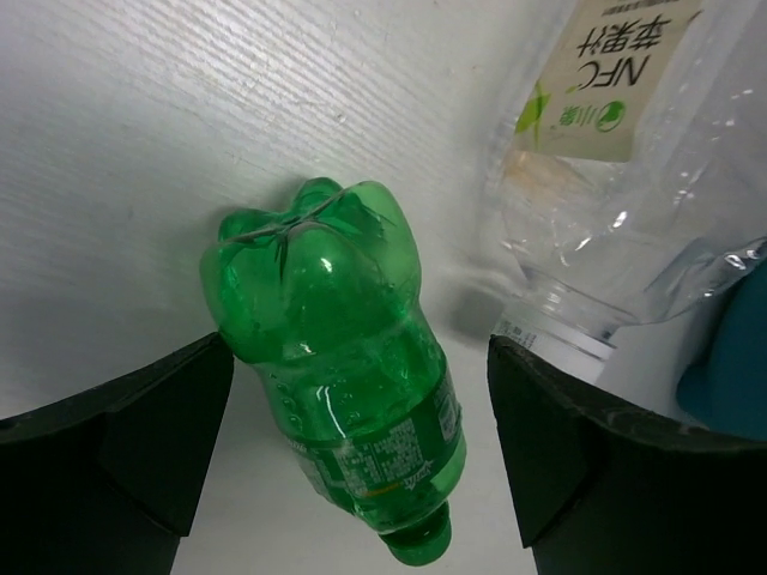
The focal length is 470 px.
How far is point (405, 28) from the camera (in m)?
0.16
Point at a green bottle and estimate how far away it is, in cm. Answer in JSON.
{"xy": [313, 284], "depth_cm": 11.4}
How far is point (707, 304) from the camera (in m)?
0.27
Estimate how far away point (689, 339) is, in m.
0.27
